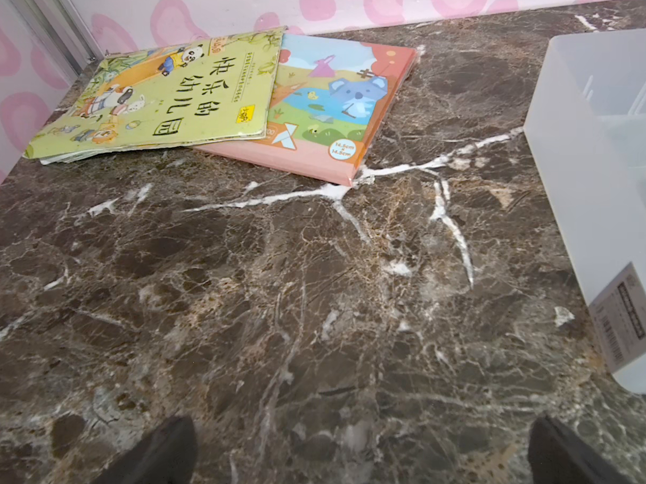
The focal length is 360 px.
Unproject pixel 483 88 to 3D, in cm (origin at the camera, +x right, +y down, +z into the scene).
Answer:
(12.4, -11.1, 26.1)

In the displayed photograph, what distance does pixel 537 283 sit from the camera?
0.170 m

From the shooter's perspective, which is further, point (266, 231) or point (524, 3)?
point (524, 3)

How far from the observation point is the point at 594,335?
0.497 ft

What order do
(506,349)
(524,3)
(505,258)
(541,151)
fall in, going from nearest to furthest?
1. (506,349)
2. (505,258)
3. (541,151)
4. (524,3)

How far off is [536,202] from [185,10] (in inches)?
14.77

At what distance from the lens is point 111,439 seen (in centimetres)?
17.1

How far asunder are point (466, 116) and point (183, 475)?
0.248 metres

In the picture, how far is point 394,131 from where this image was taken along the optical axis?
25.0 cm

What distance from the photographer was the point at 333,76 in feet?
0.917

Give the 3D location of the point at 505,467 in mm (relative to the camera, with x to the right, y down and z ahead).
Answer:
(71, 82, 134)

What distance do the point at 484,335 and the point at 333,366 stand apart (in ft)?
0.237

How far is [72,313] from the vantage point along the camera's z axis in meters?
0.213

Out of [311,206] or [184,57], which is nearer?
[311,206]

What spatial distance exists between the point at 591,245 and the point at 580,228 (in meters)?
0.012

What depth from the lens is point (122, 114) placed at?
300 mm

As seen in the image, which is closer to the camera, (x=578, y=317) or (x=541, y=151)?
(x=578, y=317)

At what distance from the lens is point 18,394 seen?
191mm

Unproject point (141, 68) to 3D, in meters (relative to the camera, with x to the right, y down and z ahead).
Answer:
(-0.162, -0.148, 0.342)

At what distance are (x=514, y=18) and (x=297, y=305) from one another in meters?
0.319

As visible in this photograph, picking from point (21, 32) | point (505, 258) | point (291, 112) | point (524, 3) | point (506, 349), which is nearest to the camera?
point (506, 349)

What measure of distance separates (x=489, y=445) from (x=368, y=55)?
270 millimetres

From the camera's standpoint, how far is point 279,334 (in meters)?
0.183
